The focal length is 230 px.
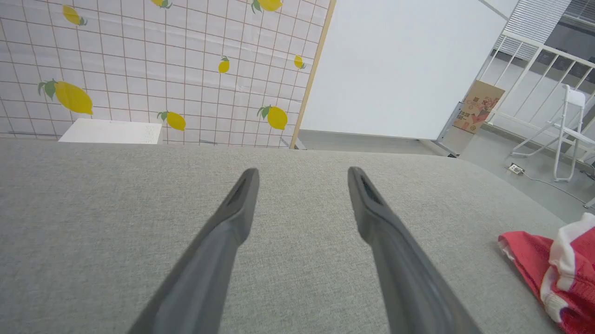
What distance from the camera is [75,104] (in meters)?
0.562

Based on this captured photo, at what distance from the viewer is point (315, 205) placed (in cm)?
23.7

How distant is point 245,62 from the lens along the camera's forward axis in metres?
0.645

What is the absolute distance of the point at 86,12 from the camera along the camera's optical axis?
0.474 m

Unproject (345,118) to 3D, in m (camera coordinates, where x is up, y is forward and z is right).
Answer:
(0.194, 1.083, 0.233)

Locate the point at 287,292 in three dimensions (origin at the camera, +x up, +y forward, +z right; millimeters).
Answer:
(-90, 153, -6)

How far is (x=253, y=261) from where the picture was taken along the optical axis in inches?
6.51

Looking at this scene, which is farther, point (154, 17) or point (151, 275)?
point (154, 17)

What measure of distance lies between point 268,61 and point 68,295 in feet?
2.154

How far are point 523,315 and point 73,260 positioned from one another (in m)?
0.363

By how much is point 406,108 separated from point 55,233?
1317mm

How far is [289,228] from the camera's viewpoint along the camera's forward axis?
0.201 meters

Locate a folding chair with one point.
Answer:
(570,134)

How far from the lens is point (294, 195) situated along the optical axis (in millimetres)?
243

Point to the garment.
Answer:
(552, 265)

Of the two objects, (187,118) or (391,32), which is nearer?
(187,118)

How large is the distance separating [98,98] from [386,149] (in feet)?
4.262

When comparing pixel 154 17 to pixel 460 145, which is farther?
pixel 460 145

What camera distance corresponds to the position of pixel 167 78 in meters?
0.603

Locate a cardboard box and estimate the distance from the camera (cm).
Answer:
(479, 106), 191.1 cm
